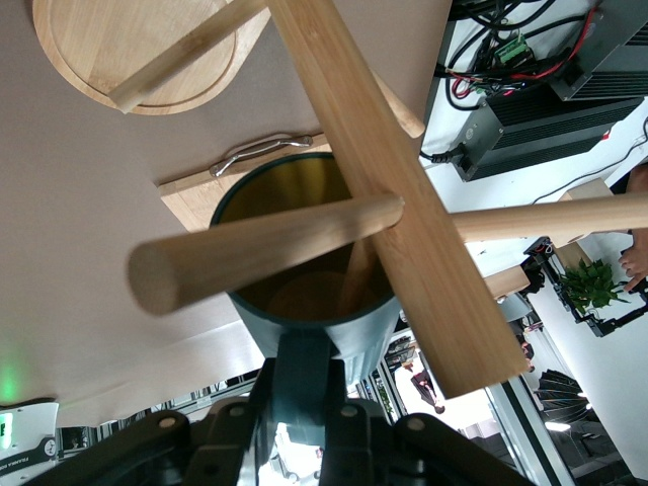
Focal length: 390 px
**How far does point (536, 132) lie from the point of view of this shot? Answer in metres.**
0.525 metres

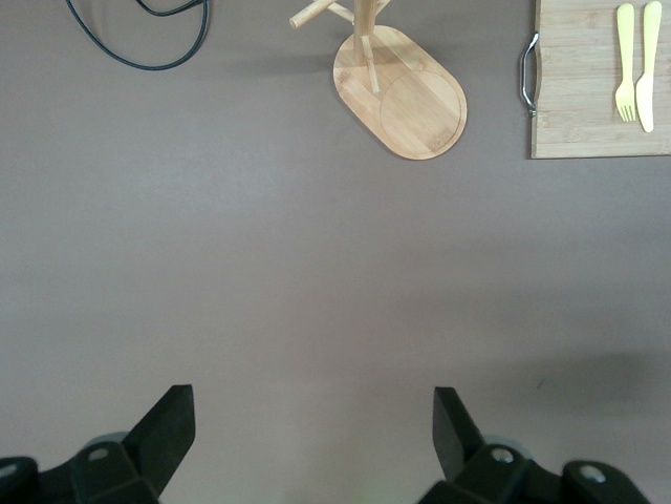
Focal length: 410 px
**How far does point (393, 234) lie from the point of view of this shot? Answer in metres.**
0.635 metres

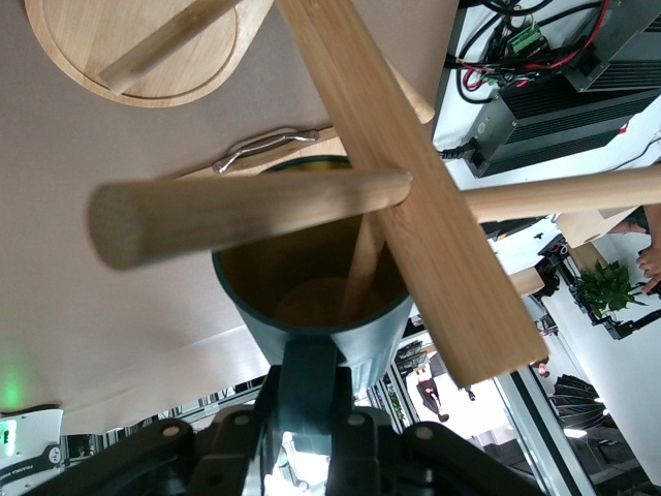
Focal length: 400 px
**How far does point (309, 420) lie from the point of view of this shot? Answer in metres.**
0.124 metres

